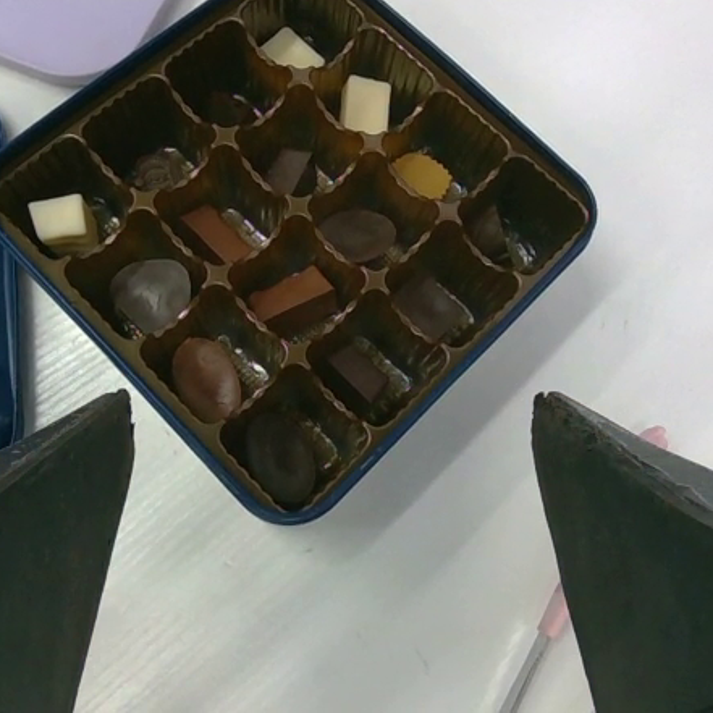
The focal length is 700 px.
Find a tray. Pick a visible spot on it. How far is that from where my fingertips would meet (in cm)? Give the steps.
Where the fingertips would meet: at (330, 406), depth: about 15.0 cm
Tray: at (201, 99), depth: about 31.1 cm
Forward = object depth - fingertip depth = 31.1 - 15.0 = 16.1 cm
Right of the fingertips: about -5.9 cm
Down from the fingertips: about -11.8 cm
Straight-line distance = sqrt(forward^2 + right^2 + down^2) = sqrt(16.1^2 + (-5.9)^2 + (-11.8)^2) = 20.8 cm
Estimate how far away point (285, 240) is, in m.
0.280
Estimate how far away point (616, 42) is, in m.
0.375
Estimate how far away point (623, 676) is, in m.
0.102
